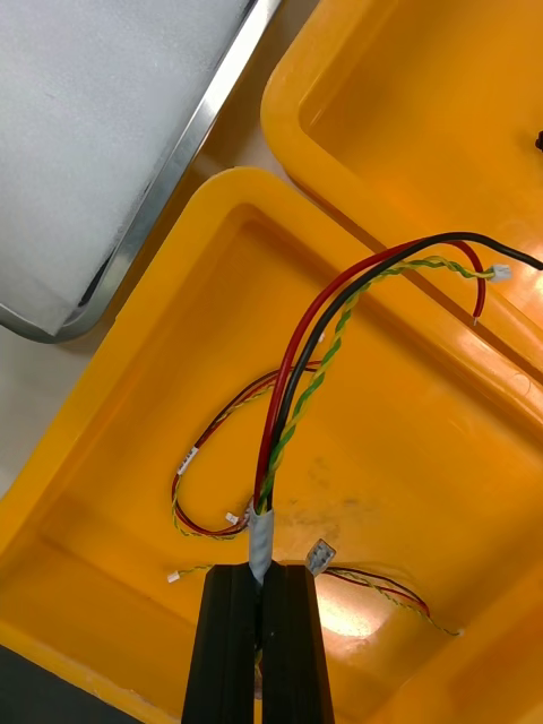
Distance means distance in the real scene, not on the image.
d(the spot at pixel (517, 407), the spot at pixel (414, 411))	3 inches
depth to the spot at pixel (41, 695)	14 inches
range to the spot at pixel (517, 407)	8 inches
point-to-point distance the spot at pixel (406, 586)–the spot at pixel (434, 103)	12 inches
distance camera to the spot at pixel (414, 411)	11 inches
